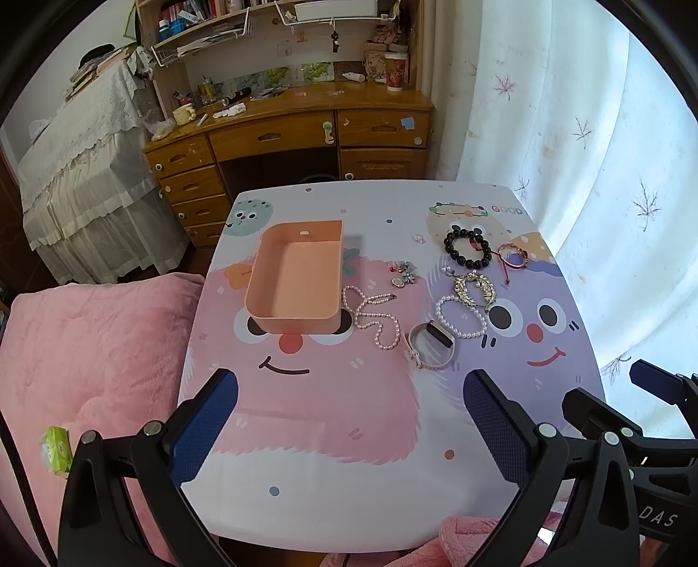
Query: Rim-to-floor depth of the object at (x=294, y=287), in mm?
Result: 42 millimetres
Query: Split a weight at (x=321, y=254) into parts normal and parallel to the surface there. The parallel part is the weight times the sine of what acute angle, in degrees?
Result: 2 degrees
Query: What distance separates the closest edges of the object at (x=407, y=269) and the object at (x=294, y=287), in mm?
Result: 74 millimetres
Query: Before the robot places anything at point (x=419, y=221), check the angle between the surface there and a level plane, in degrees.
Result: 0 degrees
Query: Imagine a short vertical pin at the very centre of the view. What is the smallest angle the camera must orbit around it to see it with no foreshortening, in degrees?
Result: 54 degrees
